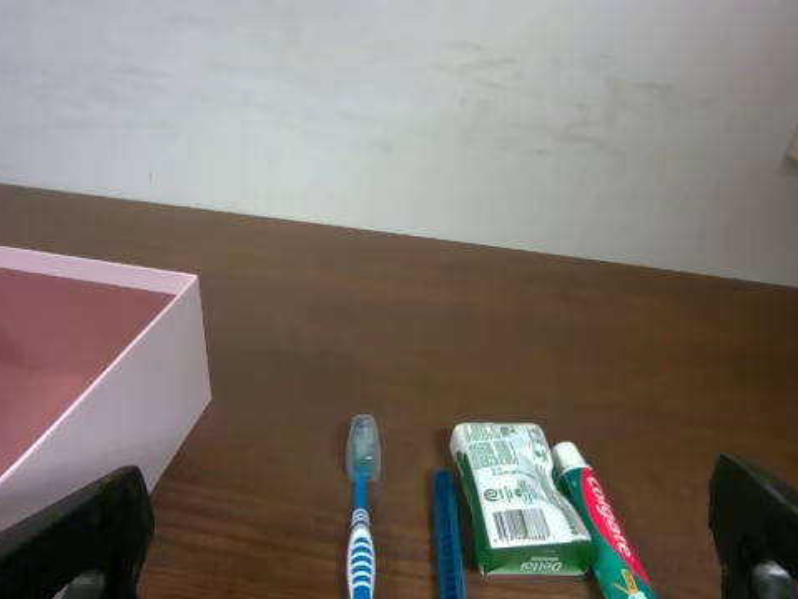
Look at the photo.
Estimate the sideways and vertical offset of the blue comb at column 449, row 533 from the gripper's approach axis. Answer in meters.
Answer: Aligning the claw with the blue comb at column 449, row 533 in the gripper frame takes 0.020 meters to the right and 0.151 meters down.
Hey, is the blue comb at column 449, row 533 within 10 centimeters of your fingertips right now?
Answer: No
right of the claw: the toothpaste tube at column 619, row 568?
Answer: Yes
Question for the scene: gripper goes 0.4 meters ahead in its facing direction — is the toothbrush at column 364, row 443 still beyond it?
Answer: No
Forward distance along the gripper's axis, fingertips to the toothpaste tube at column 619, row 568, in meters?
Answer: 0.107 meters along the approach axis.
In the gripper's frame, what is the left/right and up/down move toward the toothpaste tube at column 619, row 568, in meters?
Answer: It's 0.099 meters to the right and 0.151 meters down in the gripper's frame.
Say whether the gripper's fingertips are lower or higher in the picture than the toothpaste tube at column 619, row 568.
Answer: In the picture, the gripper's fingertips appear higher than the toothpaste tube at column 619, row 568.
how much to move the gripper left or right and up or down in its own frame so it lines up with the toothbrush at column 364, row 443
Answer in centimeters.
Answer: The alignment correction needed for the toothbrush at column 364, row 443 in the tool frame is 2.6 centimeters to the left and 13.1 centimeters down.
